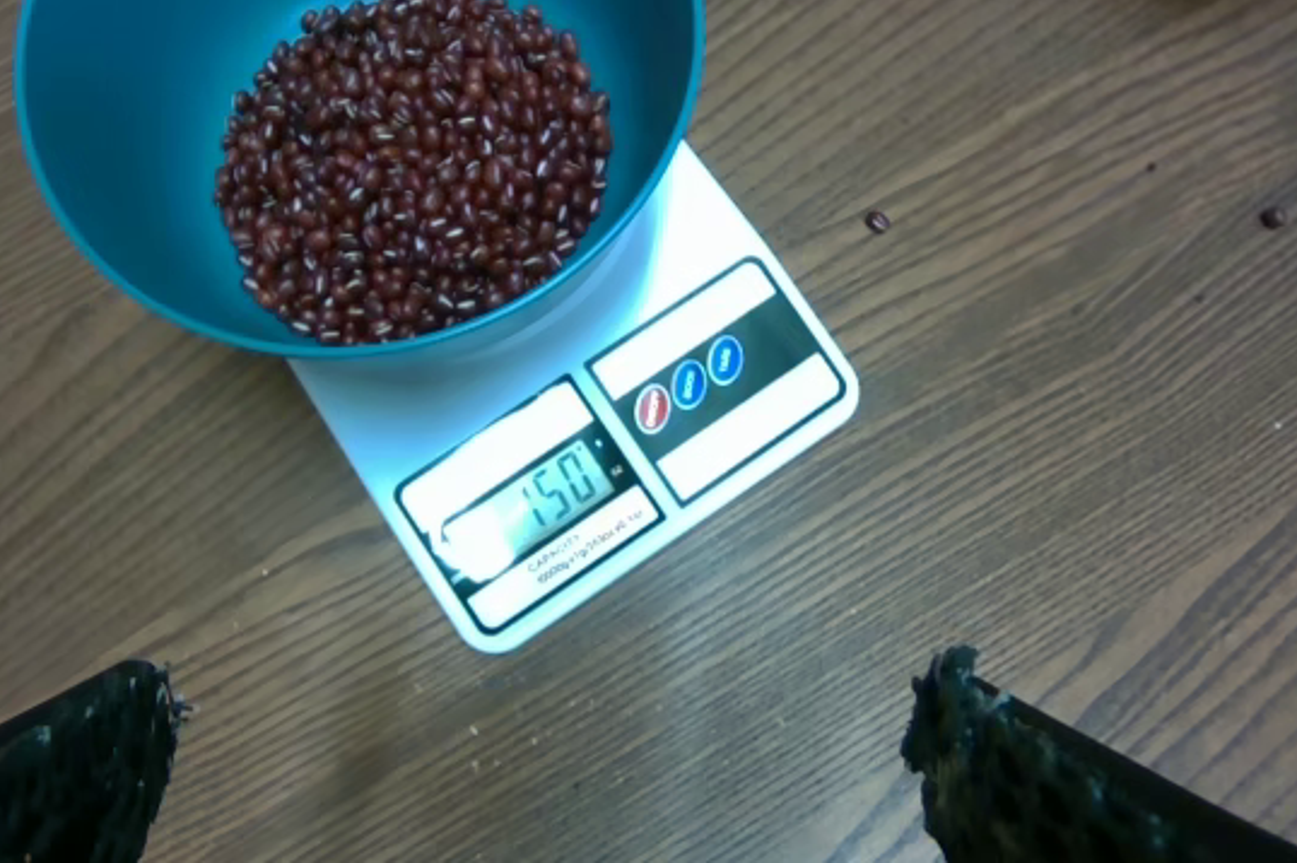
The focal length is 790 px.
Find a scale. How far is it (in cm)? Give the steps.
Position in the image: (548, 449)
Edge pixels: (384, 518), (779, 262)
Size in pixels = √((779 − 384)² + (518 − 262)²) = 471 px
Actual size ≈ 15.3 cm
Distance = focal length × actual size / size in pixels = 790 × 15.3 / 471 = 25.7 cm
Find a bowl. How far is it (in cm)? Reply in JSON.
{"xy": [136, 63], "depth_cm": 21.7}
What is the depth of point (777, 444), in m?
0.252
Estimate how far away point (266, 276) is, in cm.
23.1
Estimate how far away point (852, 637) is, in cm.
25.4
